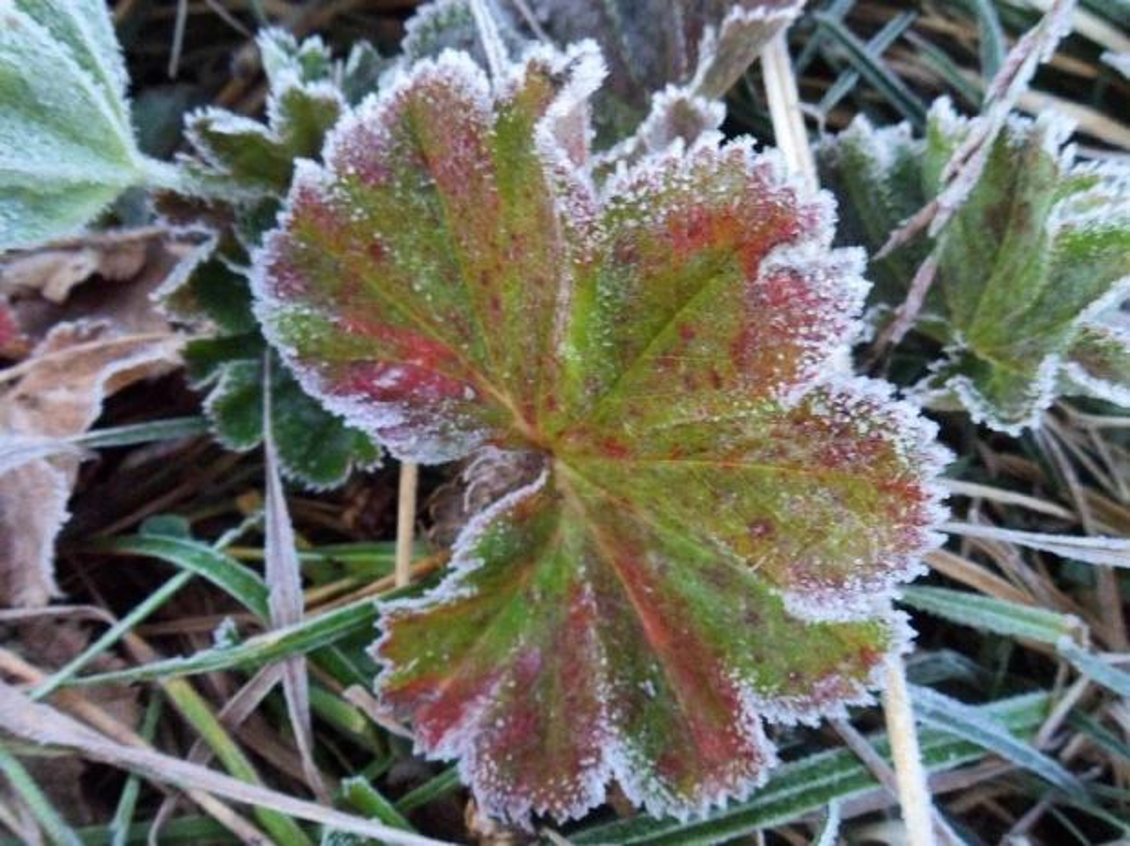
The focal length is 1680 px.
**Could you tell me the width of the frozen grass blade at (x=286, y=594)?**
0.3cm.

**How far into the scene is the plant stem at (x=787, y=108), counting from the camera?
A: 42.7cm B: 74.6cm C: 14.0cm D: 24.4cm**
C

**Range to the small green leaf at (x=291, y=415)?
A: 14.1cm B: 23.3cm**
A

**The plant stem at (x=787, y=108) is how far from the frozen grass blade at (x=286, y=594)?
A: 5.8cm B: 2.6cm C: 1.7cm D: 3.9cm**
A

